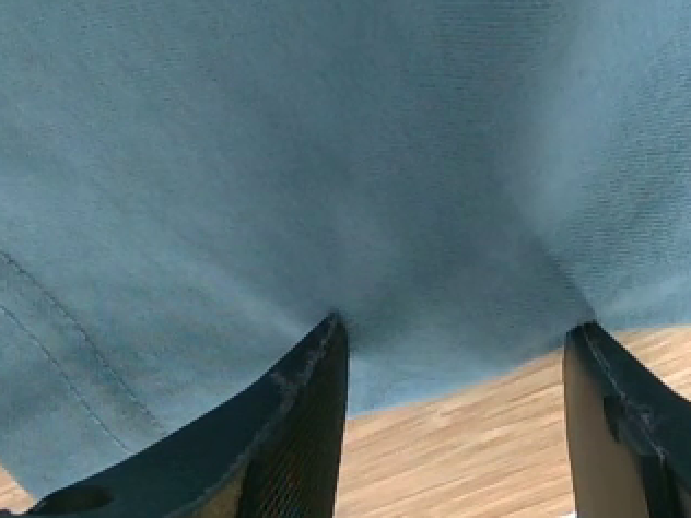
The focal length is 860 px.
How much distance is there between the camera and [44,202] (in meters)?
0.138

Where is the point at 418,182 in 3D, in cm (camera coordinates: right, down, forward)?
(1.1, -1.1, 12.6)

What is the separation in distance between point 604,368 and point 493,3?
0.051 meters

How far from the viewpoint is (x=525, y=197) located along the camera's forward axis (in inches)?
4.89

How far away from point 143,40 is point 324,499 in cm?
6.6

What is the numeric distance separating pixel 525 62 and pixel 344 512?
119 millimetres

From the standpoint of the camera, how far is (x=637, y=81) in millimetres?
108

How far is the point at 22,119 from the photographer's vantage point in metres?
0.127

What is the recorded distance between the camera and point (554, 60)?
0.108 m

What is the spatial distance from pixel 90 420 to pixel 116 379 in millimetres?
14

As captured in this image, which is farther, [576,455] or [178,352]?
[178,352]

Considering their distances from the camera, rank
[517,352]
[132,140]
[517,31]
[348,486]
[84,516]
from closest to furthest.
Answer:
1. [84,516]
2. [517,31]
3. [132,140]
4. [517,352]
5. [348,486]

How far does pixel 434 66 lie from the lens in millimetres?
112

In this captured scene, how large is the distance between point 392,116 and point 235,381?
6.7 centimetres

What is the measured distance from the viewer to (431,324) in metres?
0.146

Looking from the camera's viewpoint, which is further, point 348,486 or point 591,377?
point 348,486

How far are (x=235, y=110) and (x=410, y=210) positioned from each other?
0.029 m

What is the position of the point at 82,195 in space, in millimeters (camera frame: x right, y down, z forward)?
(-39, -10, 136)

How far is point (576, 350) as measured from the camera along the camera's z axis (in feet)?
0.422

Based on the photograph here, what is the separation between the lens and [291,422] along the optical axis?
0.333ft

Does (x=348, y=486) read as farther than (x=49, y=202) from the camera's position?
Yes

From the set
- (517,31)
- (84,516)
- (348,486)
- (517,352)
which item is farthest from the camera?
(348,486)

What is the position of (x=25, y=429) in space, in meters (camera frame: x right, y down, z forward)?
(-0.061, 0.033, 0.179)
